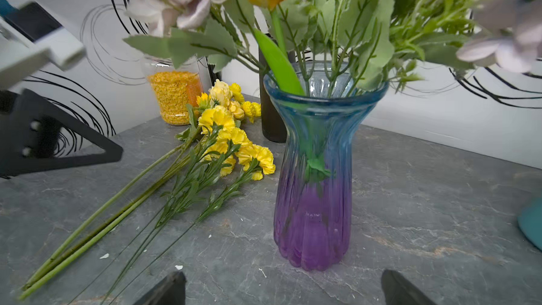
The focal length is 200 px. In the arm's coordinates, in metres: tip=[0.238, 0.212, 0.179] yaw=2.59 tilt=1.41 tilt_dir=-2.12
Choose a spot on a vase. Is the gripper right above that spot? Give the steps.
Vase: pixel (313, 189)
Where the gripper would land: below the image
Error right in the image ~ 0.028 m
Error up in the image ~ 0.102 m
Image right, in the arm's axes = (cos(yaw), sin(yaw)) = (cos(2.59), sin(2.59)) = (-0.852, 0.524)
Image up, in the arm's axes = (-sin(yaw), cos(yaw)) = (-0.524, -0.852)
Move = error right * image right + error up * image up = 0.028 * (-0.852, 0.524) + 0.102 * (-0.524, -0.852) = (-0.077, -0.072) m
New position = tip + move = (0.238, 0.212) + (-0.077, -0.072) = (0.161, 0.140) m
Length of the move = sqrt((-0.077)**2 + (-0.072)**2) = 0.105 m
Lined up (within 0.02 m)? 0.105 >= 0.02, so no
